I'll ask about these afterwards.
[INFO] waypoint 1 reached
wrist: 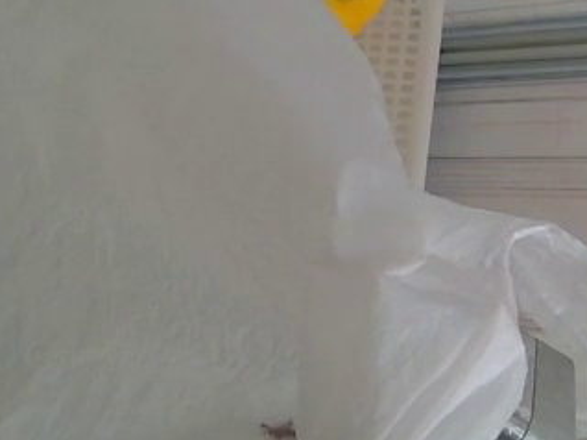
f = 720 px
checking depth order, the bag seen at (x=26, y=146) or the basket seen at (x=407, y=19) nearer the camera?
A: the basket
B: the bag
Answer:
B
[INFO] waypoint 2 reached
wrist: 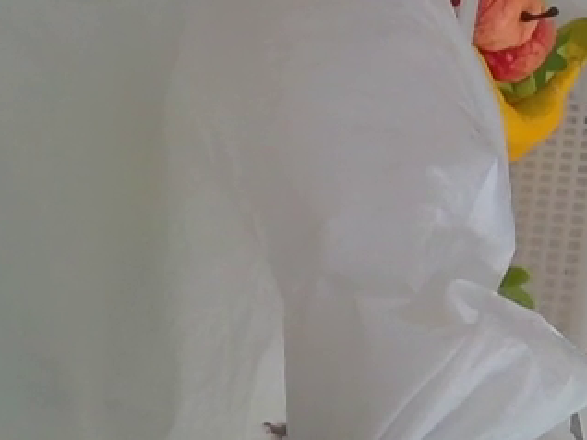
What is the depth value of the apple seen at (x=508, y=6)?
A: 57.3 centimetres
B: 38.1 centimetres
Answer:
B
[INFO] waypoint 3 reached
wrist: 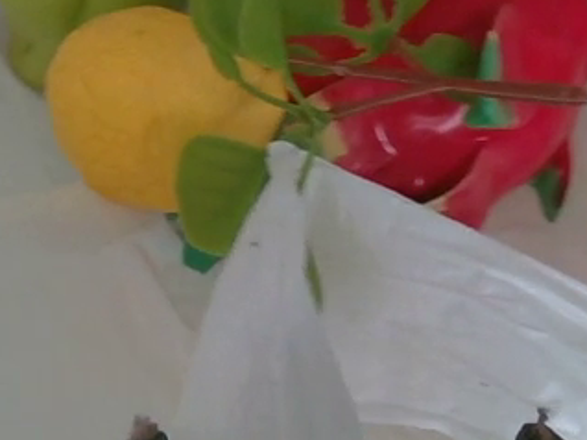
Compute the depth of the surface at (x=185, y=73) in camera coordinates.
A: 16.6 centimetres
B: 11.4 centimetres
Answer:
A
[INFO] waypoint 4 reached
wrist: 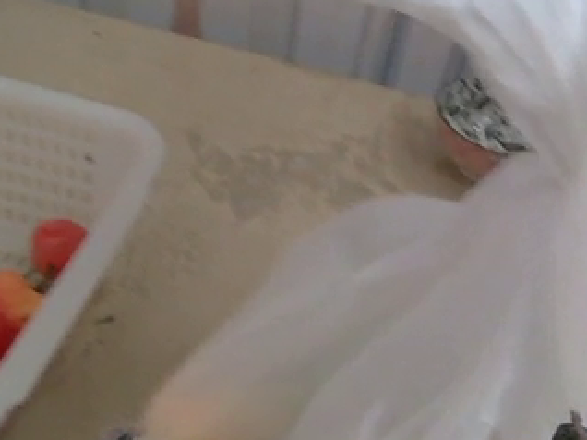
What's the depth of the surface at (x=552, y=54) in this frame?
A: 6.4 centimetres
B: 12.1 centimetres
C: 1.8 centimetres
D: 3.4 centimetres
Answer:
B
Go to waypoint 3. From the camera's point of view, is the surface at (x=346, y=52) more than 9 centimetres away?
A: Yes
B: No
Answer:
A
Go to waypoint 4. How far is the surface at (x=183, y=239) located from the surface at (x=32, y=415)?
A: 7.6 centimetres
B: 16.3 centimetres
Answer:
B
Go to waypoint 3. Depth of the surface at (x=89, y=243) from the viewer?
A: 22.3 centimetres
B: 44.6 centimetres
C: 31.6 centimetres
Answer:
C
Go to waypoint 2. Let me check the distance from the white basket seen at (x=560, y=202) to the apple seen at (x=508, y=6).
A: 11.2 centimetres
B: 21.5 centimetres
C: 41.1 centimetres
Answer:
B
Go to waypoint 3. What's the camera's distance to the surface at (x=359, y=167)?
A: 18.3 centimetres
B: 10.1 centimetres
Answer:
A
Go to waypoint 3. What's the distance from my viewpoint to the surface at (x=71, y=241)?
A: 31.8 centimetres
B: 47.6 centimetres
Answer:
A
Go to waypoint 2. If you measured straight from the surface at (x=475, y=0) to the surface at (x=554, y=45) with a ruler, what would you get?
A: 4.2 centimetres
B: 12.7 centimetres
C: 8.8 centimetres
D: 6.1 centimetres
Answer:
B
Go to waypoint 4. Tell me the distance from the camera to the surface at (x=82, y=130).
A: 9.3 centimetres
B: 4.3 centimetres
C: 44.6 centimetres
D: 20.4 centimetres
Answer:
C
